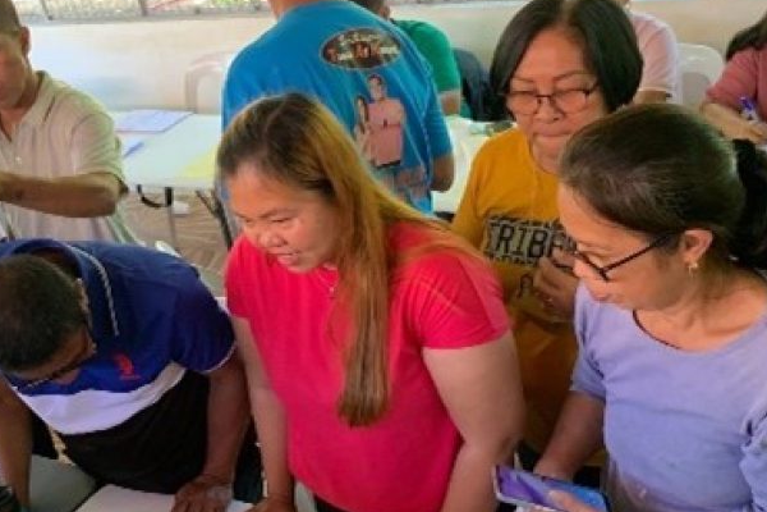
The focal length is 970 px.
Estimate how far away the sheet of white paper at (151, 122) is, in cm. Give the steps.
Endpoints: (111, 114), (191, 114)
Actual size ≈ 35.6 cm
Apparent size = 191 - 111 = 80 px
Depth = focal length × actual size / apparent size = 970 × 35.6 / 80 = 431.6 cm
